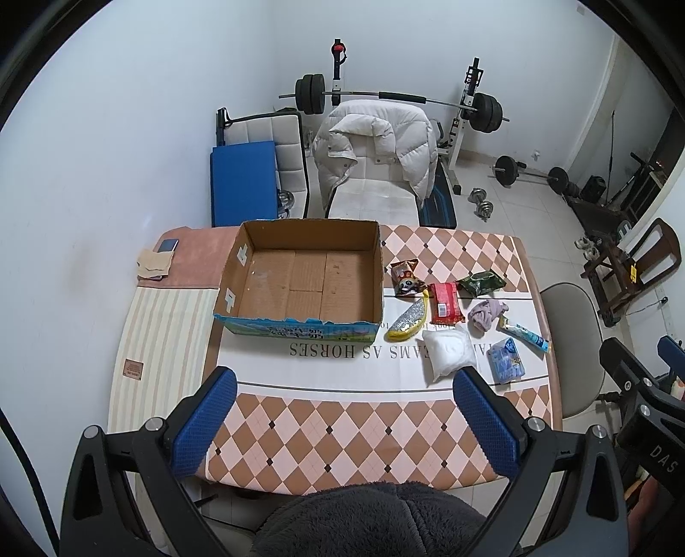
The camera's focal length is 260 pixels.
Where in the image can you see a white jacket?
column 415, row 143

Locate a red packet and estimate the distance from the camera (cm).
column 445, row 303, 58.3 cm

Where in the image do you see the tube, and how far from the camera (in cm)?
column 524, row 334, 54.5 cm

